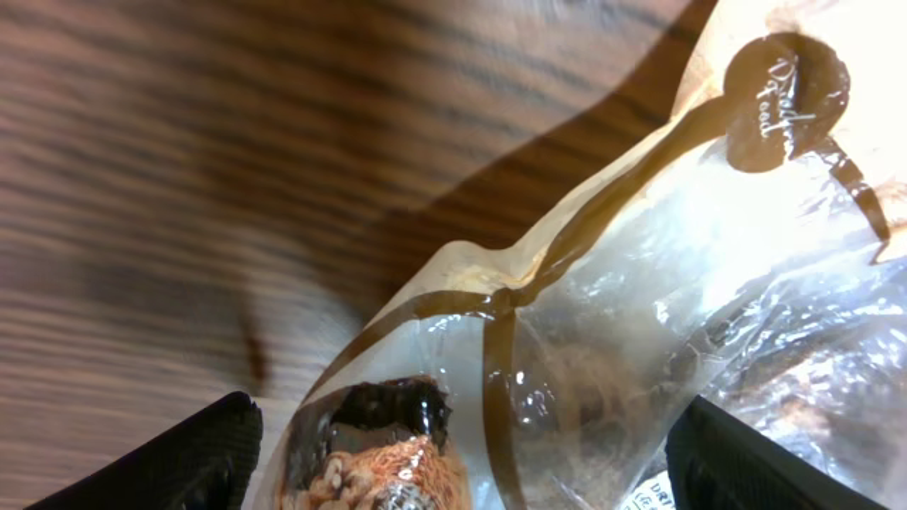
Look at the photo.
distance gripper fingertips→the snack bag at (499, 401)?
21 millimeters
